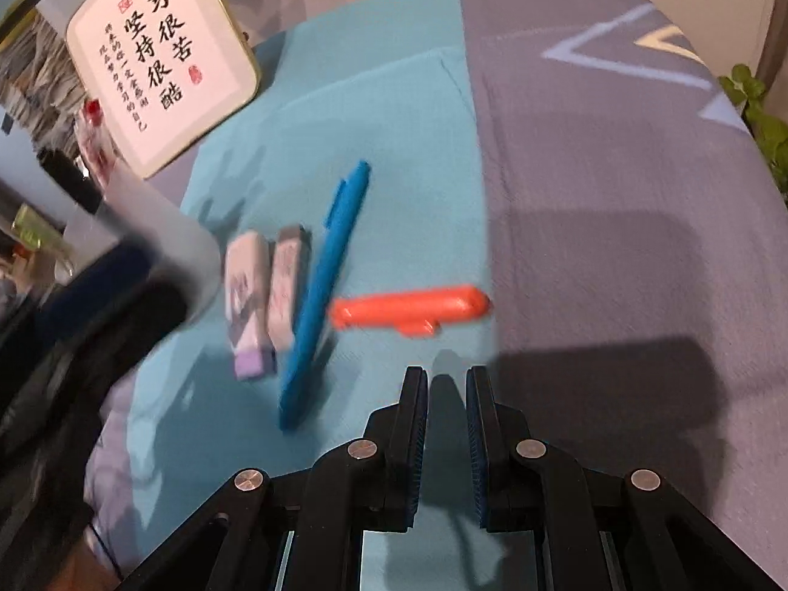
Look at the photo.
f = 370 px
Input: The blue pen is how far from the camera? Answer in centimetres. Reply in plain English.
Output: That's 18.5 cm.
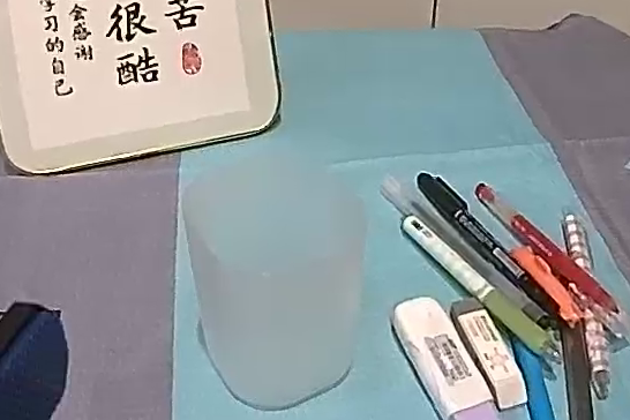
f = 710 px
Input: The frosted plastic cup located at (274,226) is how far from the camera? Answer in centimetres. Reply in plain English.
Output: That's 30.5 cm.
